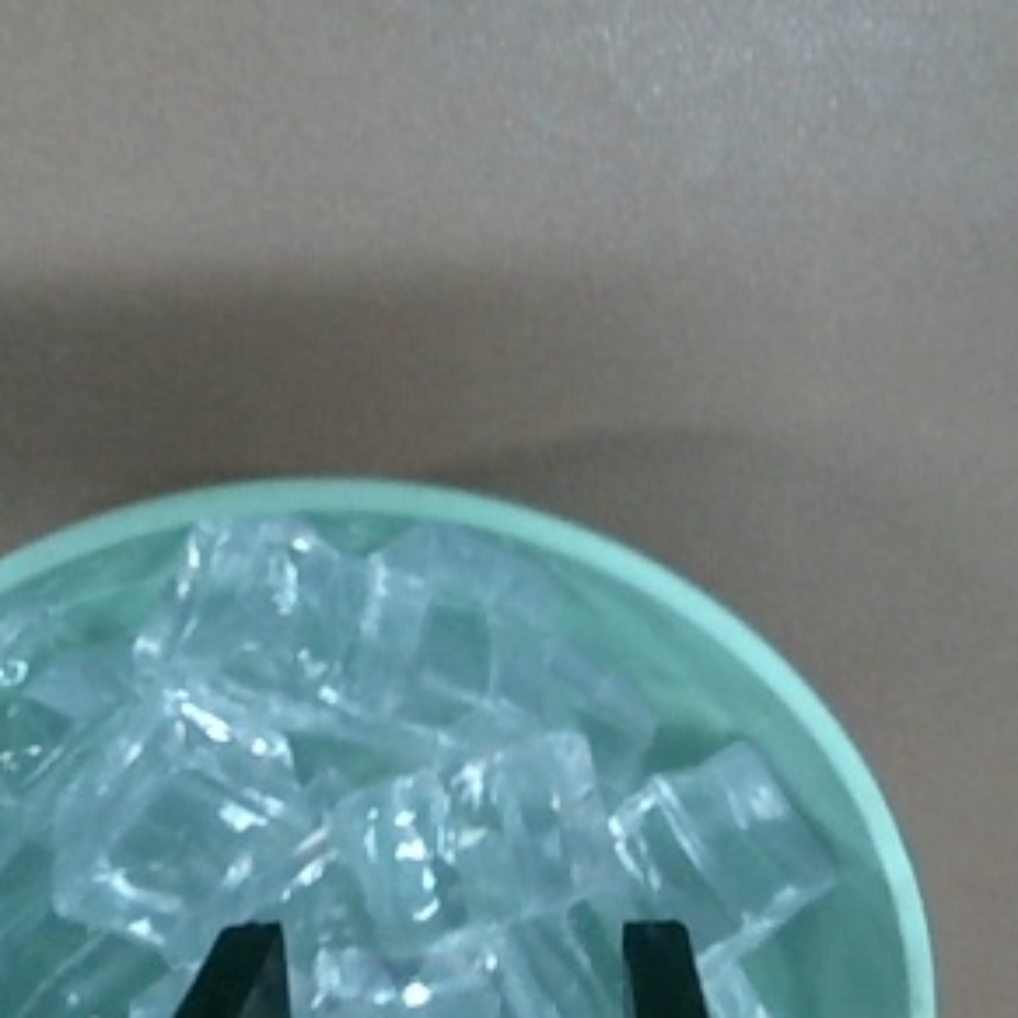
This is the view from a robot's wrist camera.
Is a right pan the correct fix for the ice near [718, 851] being off-centre?
[A] yes
[B] no
Answer:
A
If the hand sits mid-frame, which side of it, left or right, has less room to spare because of the ice?
[A] right
[B] left
Answer:
A
